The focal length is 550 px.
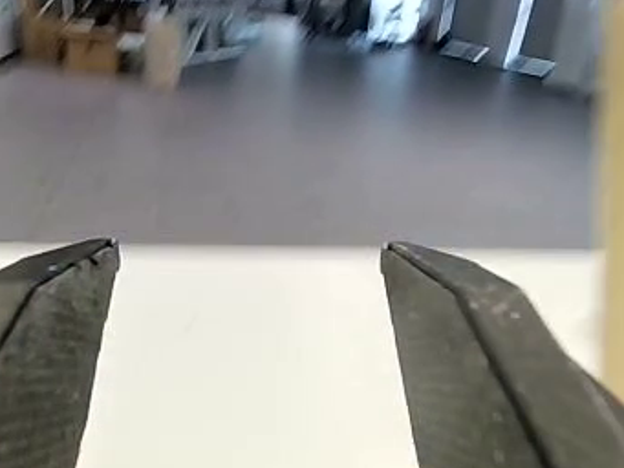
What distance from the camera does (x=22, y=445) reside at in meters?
0.062

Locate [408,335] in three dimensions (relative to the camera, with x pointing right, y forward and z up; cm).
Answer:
(1.5, 8.8, -1.6)

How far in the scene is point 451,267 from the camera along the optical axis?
81mm

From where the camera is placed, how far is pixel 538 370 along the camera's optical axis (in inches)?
2.48

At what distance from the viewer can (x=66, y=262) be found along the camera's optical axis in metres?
0.080

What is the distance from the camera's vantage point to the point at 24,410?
0.207 ft

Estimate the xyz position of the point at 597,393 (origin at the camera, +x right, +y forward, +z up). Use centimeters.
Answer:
(3.0, 6.2, -1.7)

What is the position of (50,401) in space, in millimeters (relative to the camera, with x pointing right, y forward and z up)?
(-34, 70, -22)

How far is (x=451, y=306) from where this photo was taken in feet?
0.241

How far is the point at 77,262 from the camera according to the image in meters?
0.081

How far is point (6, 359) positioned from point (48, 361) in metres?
0.011

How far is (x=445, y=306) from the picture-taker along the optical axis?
0.245 ft

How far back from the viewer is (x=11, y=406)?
6.0 centimetres
